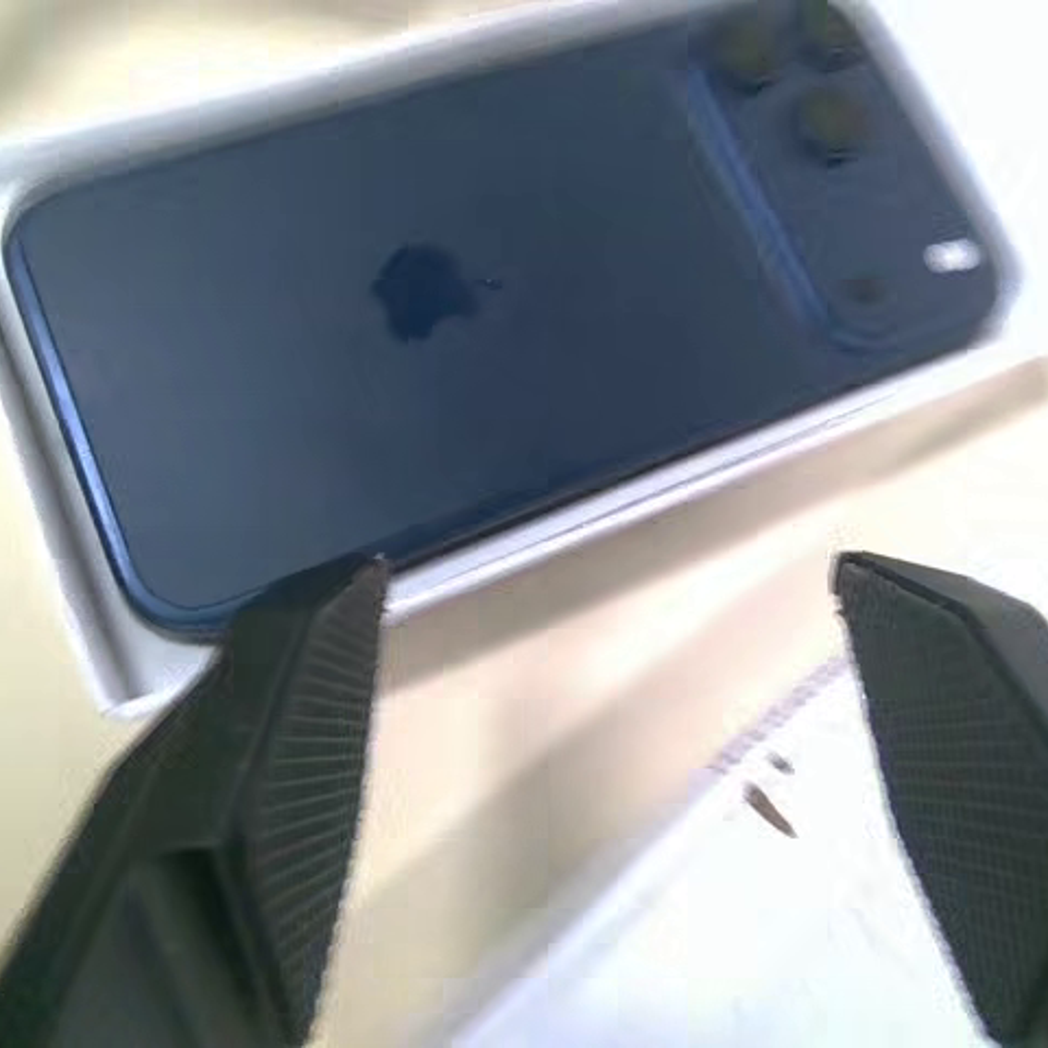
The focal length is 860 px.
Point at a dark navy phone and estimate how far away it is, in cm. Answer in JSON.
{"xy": [389, 326], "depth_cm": 13.7}
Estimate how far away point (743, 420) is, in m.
0.147
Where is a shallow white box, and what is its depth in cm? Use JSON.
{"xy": [138, 667], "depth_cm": 12.4}
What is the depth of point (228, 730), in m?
0.065
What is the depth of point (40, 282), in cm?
13.2
